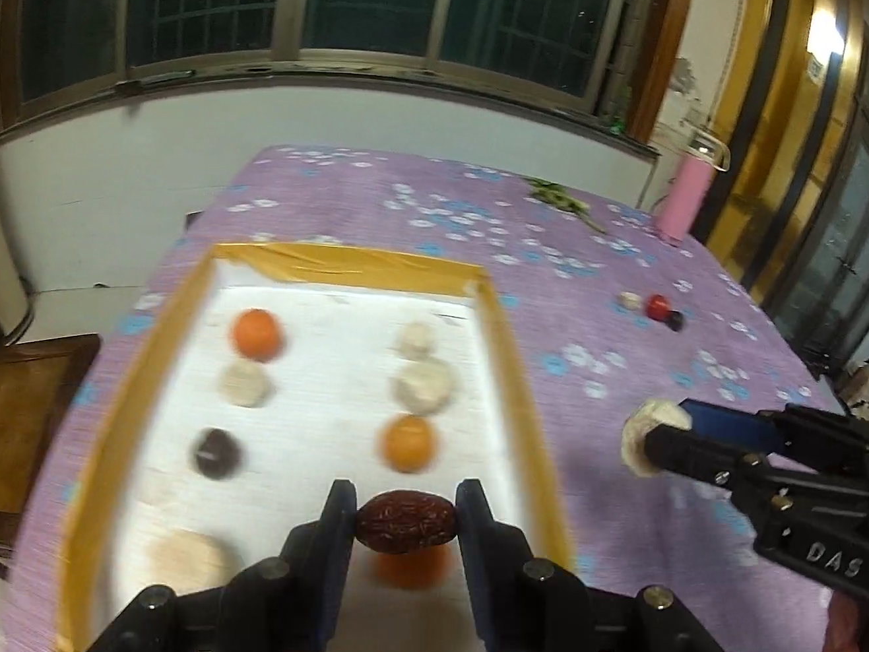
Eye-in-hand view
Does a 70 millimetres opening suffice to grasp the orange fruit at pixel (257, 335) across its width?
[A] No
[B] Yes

B

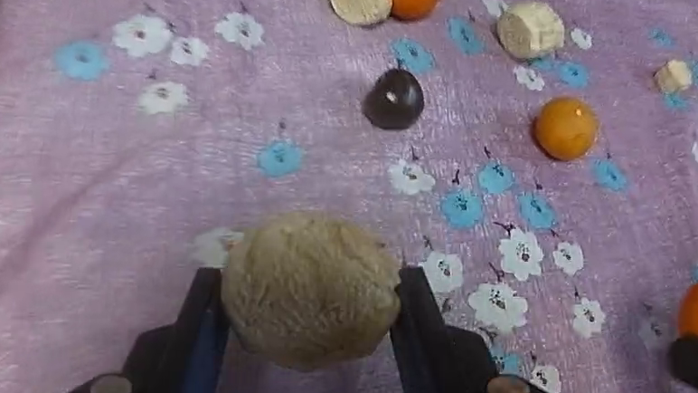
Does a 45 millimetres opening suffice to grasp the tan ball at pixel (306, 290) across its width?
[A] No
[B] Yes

B

